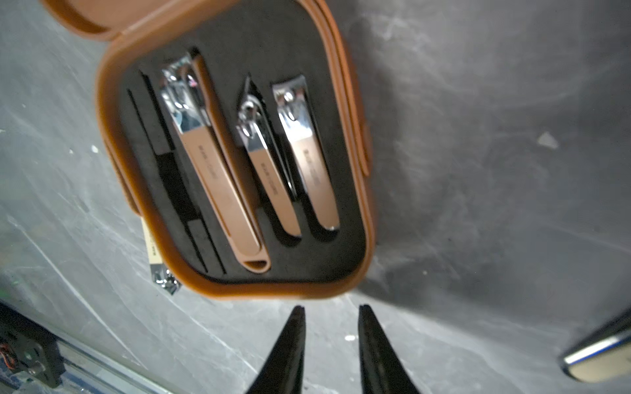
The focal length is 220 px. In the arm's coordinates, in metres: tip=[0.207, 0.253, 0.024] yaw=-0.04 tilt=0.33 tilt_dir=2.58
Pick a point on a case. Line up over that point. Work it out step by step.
Case: at (272, 40)
Going straight down, the gripper lands at: (331, 292)
Offset right in the image ≈ -0.017 m
Offset up in the image ≈ 0.099 m
Image right, in the arm's axes = (cos(yaw), sin(yaw)) = (cos(-0.04), sin(-0.04)) = (0.999, -0.040)
Image up, in the arm's axes = (-sin(yaw), cos(yaw)) = (0.040, 0.999)
Move = offset right × image right + offset up × image up = -0.017 × (0.999, -0.040) + 0.099 × (0.040, 0.999) = (-0.013, 0.100) m
New position = tip + move = (0.207, 0.253) + (-0.013, 0.100) = (0.194, 0.353) m
Length of the move = √((-0.013)² + 0.100²) = 0.101 m
Already lined up (within 0.02 m)? 0.101 ≥ 0.02, so no
